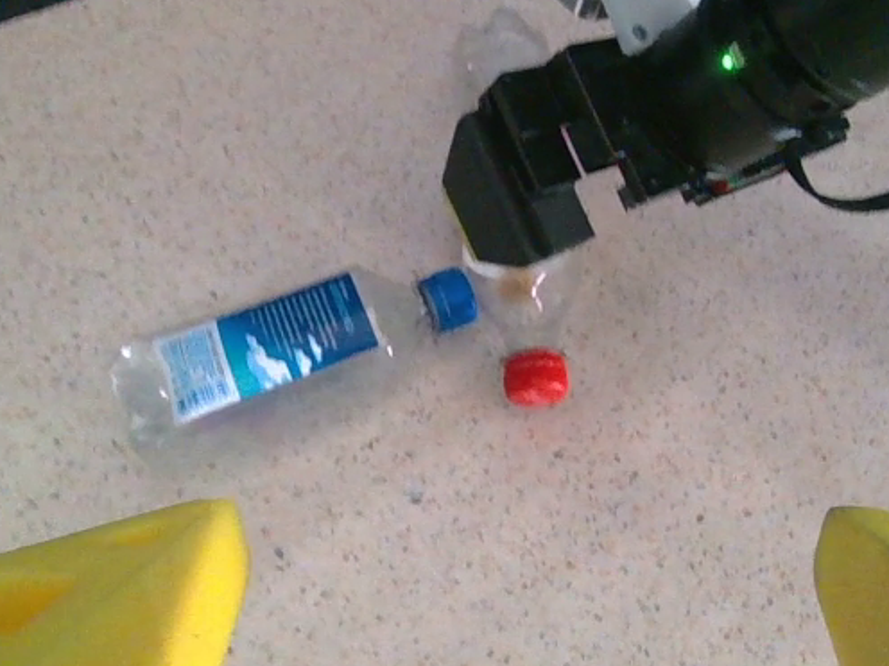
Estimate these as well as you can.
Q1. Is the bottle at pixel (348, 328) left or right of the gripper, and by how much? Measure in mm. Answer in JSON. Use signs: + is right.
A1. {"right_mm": -80}

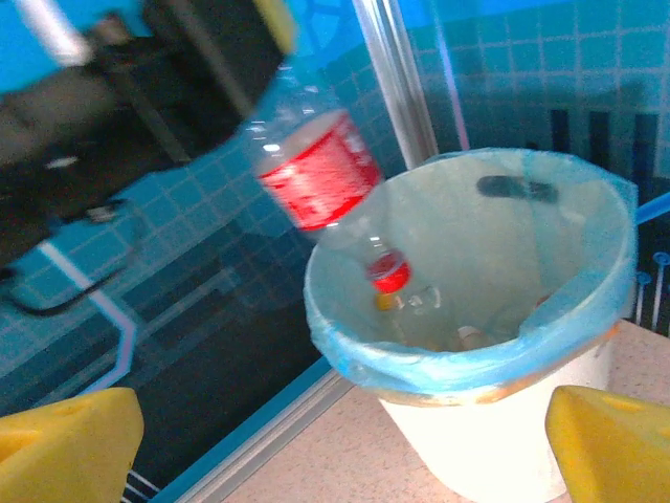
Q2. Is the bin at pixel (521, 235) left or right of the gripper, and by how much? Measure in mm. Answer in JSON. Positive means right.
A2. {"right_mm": 196}

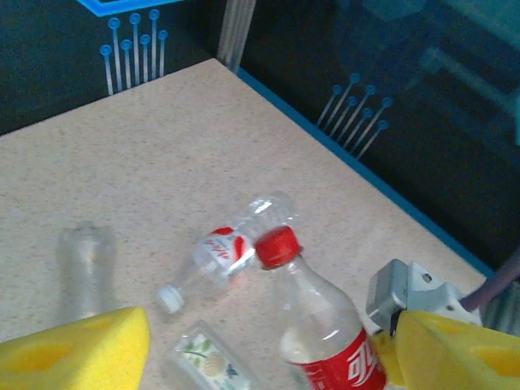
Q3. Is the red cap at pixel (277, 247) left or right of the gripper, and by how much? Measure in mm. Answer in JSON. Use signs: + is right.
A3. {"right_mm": 4}

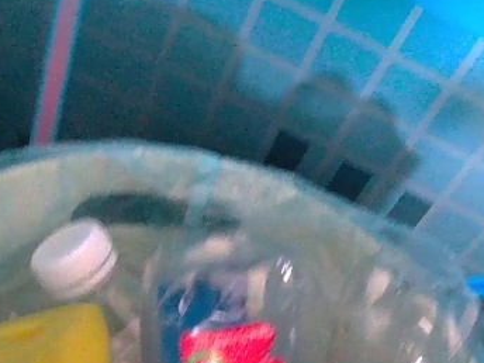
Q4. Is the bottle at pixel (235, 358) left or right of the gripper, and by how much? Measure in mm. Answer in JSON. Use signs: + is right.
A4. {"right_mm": -31}

